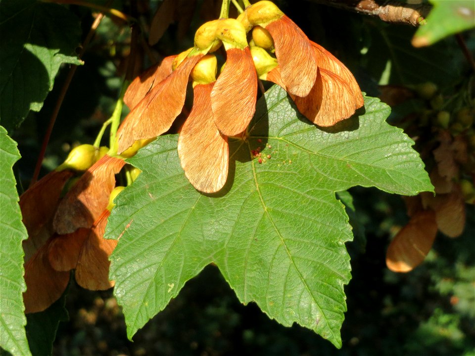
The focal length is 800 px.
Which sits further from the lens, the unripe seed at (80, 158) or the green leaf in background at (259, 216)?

The unripe seed lies farther out.

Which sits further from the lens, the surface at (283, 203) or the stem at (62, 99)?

The stem at (62, 99) lies farther out.

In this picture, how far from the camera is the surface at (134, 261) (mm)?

I'd estimate 224 mm.

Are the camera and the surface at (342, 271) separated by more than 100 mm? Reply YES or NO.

YES

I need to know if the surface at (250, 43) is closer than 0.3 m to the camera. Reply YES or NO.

YES

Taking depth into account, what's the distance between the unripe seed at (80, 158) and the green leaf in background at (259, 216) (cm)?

It's about 6.8 cm.

